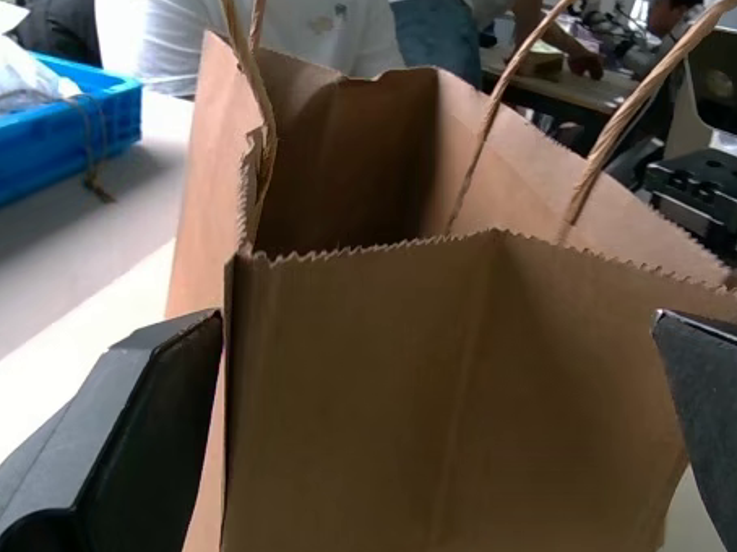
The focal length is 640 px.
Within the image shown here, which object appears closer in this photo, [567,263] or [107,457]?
[107,457]

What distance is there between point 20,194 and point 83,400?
0.406m

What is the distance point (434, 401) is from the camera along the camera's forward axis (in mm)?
128

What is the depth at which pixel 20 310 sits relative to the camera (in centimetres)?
32.3

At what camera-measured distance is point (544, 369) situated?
0.127 meters

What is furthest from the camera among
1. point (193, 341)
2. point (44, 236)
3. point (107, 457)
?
point (44, 236)

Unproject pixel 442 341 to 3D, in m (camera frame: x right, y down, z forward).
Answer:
(0.014, 0.013, 0.123)

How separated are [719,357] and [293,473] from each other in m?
0.067

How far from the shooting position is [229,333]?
0.316ft

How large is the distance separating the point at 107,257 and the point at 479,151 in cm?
25.7

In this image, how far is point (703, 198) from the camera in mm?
183

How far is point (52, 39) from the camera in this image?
0.883 metres

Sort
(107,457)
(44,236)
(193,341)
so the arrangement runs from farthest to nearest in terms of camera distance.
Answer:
(44,236)
(193,341)
(107,457)

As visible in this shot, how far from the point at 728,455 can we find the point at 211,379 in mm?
72

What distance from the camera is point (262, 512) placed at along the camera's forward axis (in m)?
0.105

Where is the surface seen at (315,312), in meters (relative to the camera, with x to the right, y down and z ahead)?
(-0.008, 0.006, 0.097)

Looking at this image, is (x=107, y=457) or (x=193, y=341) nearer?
(x=107, y=457)

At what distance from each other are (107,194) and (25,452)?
42.7cm

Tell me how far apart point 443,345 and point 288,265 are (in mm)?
44

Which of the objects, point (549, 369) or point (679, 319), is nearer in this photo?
point (679, 319)

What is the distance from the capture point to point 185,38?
0.817 m

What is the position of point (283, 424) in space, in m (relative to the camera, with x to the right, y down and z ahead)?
(-0.013, 0.024, 0.100)

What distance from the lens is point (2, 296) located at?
1.085 ft
